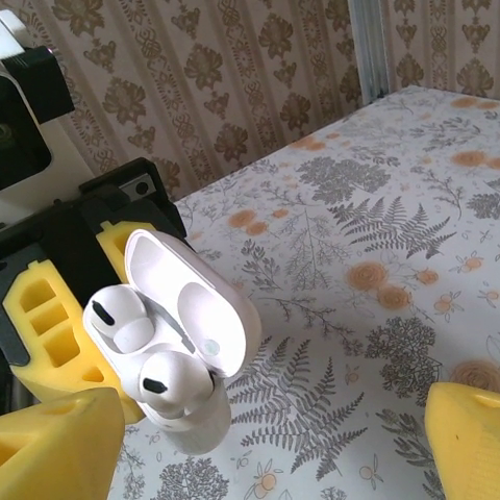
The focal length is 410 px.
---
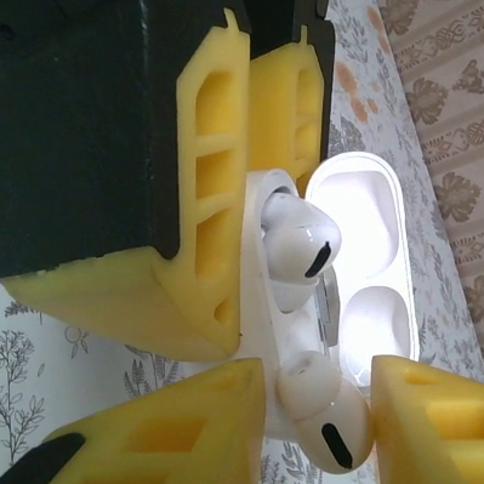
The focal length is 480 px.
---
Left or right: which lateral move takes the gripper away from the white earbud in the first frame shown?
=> right
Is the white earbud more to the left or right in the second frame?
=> right
